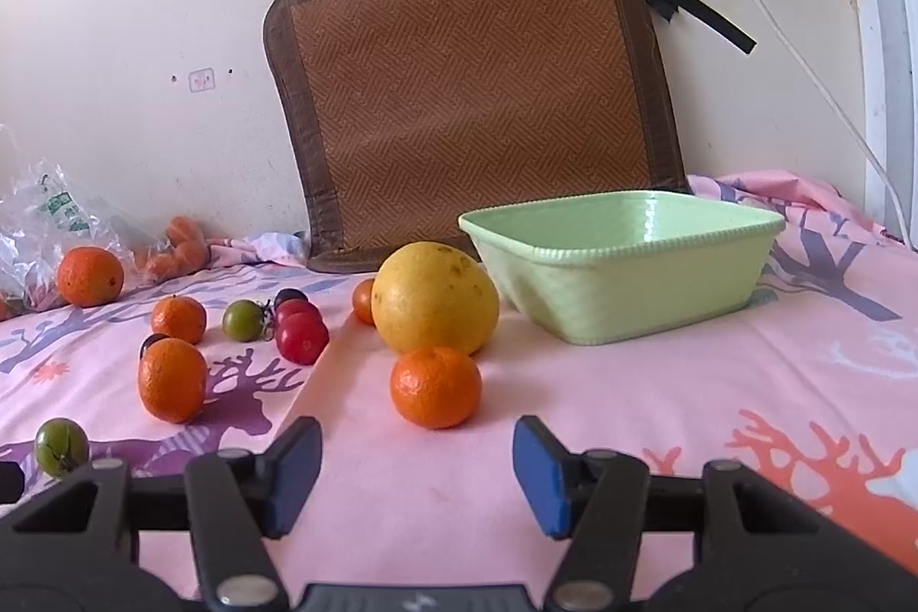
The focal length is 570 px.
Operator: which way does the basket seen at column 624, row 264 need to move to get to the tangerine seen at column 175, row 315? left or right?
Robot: left
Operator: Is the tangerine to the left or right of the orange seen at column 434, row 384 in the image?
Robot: left
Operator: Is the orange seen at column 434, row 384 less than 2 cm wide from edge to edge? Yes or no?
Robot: no
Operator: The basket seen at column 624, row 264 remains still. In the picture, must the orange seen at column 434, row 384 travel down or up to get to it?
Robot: up
